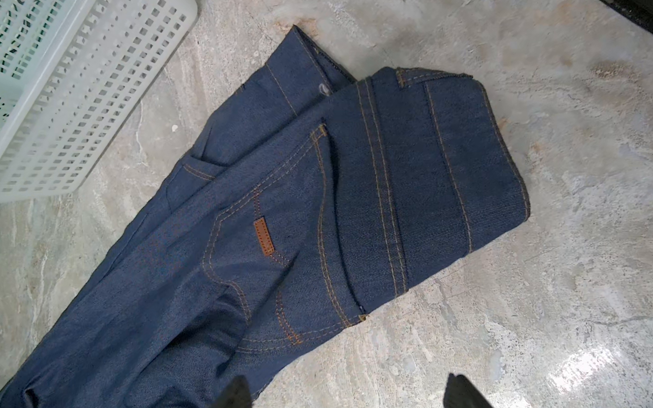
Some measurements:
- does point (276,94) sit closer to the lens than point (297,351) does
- no
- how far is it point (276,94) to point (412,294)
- 20.3 cm
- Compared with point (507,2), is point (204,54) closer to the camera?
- no
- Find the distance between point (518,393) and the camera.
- 19.8 cm
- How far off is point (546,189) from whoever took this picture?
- 20.4 cm
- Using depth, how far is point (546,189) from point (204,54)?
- 34.1 cm
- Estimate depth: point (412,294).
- 23.1 cm
